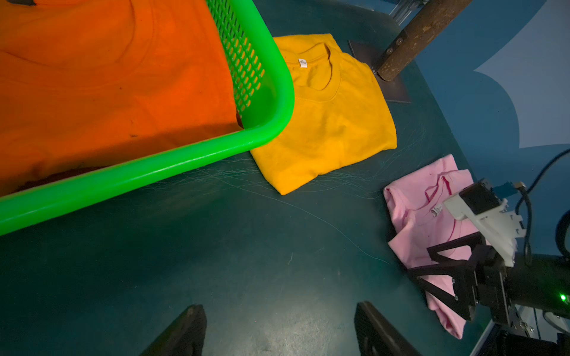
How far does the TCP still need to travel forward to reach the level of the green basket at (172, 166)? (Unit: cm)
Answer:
Approx. 5.7 centimetres.
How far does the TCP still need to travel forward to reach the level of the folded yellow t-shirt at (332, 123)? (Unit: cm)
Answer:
Approx. 25.5 centimetres.
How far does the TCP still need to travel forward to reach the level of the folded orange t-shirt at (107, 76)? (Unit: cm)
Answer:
Approx. 15.0 centimetres.
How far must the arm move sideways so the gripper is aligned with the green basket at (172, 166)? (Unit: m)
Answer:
My estimate is 0.071 metres left.
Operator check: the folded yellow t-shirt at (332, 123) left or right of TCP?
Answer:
Right, as far as I can tell.
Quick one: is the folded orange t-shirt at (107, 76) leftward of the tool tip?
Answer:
Yes.
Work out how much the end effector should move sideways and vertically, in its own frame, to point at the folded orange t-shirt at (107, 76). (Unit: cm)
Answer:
Move 16.6 centimetres left and 8.9 centimetres up.
